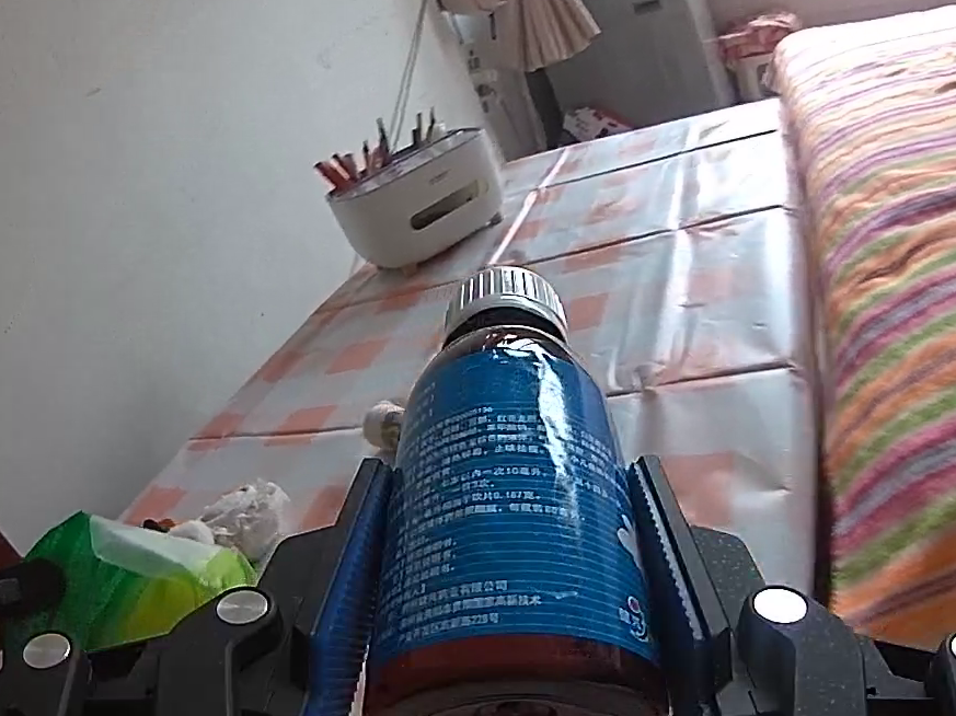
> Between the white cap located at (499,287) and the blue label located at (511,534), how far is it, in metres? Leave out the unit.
0.066
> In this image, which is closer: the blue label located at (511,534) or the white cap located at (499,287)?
blue label
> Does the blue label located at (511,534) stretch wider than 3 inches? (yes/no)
no
